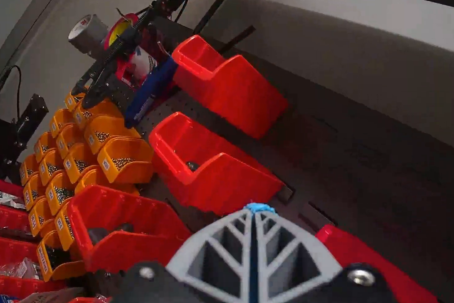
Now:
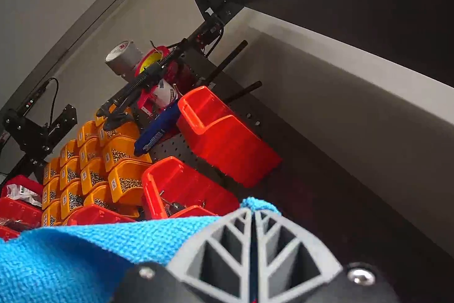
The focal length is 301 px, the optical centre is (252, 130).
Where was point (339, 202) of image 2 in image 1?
[359, 133]
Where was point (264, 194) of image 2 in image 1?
[277, 142]
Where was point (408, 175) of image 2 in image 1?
[413, 103]
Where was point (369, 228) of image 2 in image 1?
[396, 152]
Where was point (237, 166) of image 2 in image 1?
[245, 114]
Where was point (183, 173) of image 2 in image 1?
[193, 129]
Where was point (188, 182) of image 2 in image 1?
[199, 138]
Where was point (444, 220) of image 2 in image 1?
out of view
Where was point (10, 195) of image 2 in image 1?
out of view
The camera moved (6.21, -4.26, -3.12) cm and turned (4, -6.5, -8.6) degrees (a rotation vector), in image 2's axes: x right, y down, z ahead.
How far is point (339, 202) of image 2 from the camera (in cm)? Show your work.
Same point in image 1: (359, 133)
Lens distortion: small
Without the rotation = (359, 133) rotated by (-4, 6.5, 8.6) degrees = (396, 174)
Disparity in x = 396 - 339 = 57 px
Pixels from centre = 396 - 252 = 144 px
Depth = (focal length * move right - pixels from centre * move ahead) / disparity = (301 * 6.21 - 144 * (-3.12)) / 57 = (1869.21 - (-449.28)) / 57 = 2318.49 / 57 = 40.7 cm
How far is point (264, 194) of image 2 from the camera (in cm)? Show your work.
Same point in image 1: (277, 142)
Lens distortion: small
Without the rotation = (277, 142) rotated by (-4, 6.5, 8.6) degrees = (308, 170)
Disparity in x = 308 - 264 = 44 px
Pixels from centre = 308 - 252 = 56 px
Depth = (focal length * move right - pixels from centre * move ahead) / disparity = (301 * 6.21 - 56 * (-3.12)) / 44 = (1869.21 - (-174.72)) / 44 = 2043.93 / 44 = 46.5 cm
